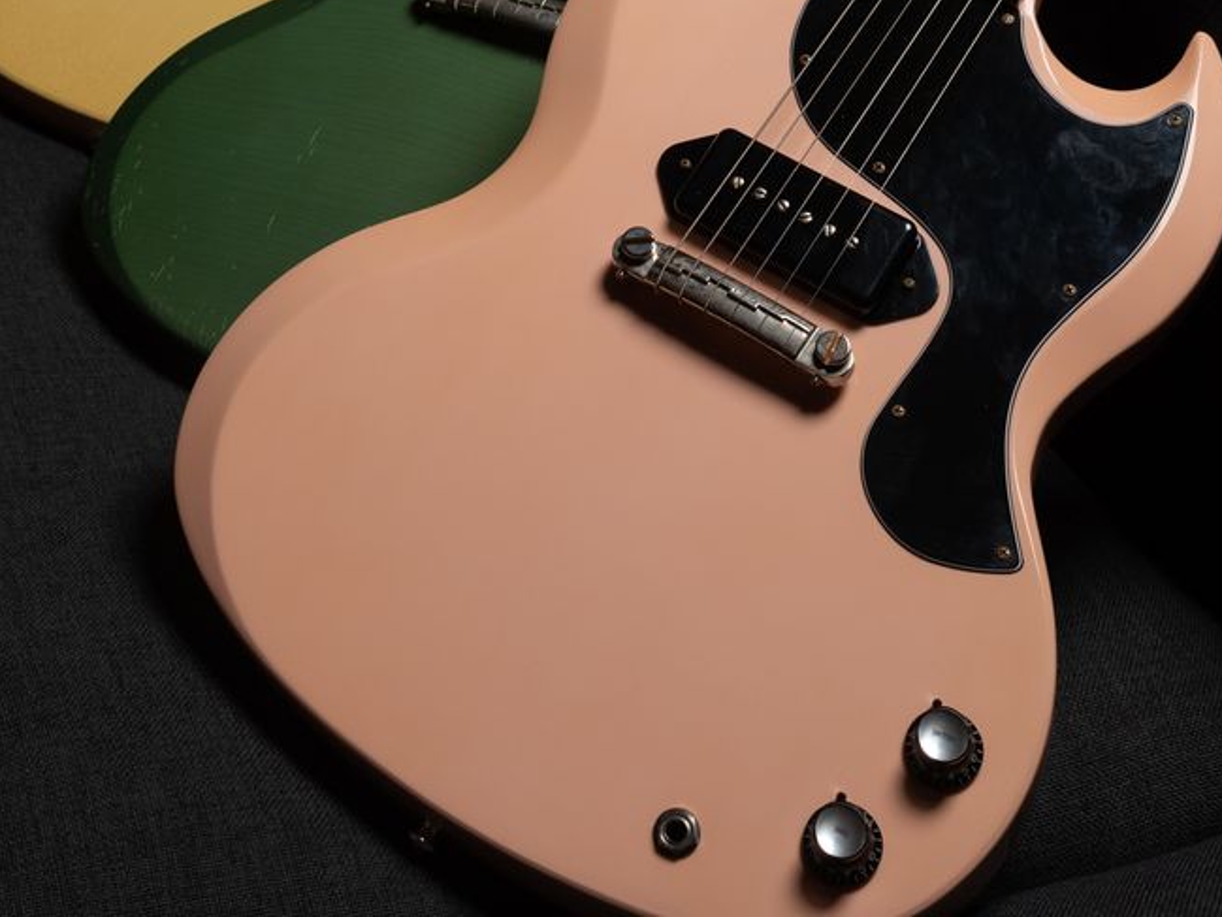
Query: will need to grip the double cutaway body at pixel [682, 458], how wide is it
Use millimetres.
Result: 357 millimetres
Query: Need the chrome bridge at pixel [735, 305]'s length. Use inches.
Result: 4.0 inches
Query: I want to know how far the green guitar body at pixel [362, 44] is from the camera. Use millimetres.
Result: 1049 millimetres
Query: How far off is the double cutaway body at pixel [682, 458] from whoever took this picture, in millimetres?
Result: 845 millimetres
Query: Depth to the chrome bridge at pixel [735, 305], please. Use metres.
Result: 0.865 metres
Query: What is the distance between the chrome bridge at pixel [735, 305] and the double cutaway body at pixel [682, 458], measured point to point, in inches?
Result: 2.4 inches
